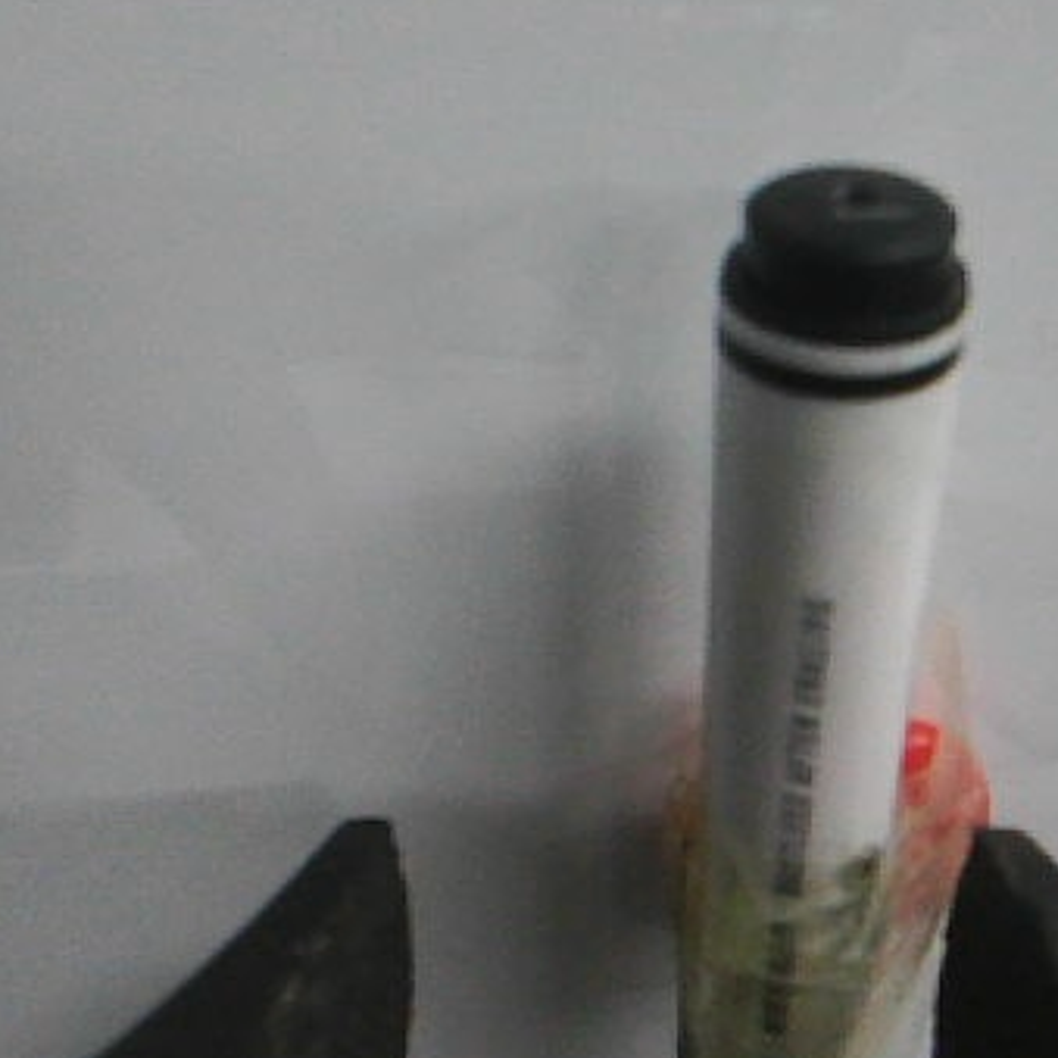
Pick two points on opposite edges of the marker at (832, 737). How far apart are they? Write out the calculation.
Actual size ≈ 1.4 cm
Edges: (707, 729), (900, 742)
Apparent size = √((900 - 707)² + (742 - 729)²) = 193 px
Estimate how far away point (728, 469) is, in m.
0.102
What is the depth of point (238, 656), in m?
0.116
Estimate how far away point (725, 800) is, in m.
0.117
